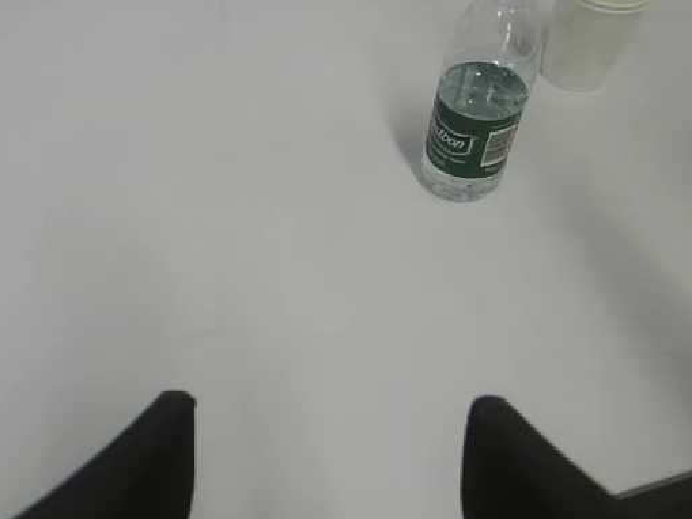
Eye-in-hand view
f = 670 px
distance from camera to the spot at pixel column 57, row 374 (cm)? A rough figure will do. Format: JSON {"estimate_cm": 38}
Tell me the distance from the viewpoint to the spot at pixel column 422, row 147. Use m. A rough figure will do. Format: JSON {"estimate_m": 0.51}
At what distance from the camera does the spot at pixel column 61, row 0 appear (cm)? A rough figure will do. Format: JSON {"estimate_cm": 61}
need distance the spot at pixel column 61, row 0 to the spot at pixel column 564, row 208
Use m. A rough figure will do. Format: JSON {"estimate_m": 0.48}
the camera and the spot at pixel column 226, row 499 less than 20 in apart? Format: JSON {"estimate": true}
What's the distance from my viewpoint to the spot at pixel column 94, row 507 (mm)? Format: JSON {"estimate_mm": 80}
